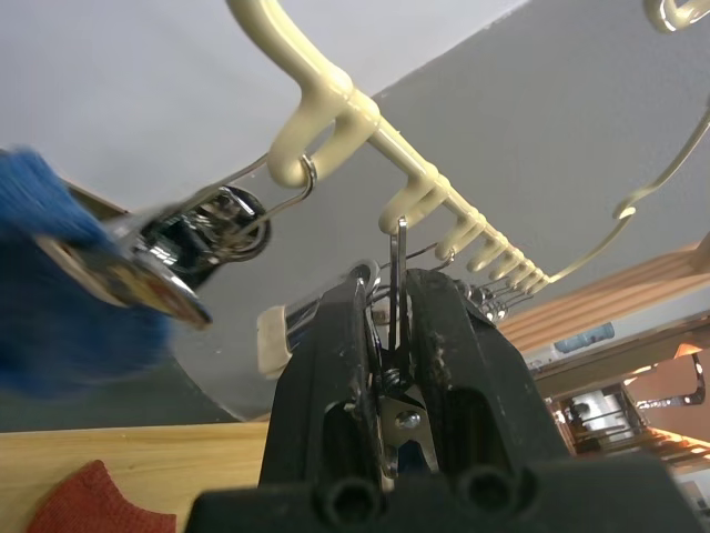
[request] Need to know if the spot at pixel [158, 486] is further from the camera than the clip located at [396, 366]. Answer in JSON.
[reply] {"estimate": true}
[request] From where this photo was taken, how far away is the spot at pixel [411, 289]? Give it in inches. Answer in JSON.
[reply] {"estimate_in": 3.5}
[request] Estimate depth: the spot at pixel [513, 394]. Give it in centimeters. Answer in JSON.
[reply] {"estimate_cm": 6.4}
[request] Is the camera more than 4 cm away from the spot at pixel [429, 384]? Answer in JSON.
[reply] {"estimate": true}
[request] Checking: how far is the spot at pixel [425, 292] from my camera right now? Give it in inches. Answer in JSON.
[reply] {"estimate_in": 3.3}
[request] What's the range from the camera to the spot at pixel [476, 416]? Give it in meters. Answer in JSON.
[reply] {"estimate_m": 0.063}
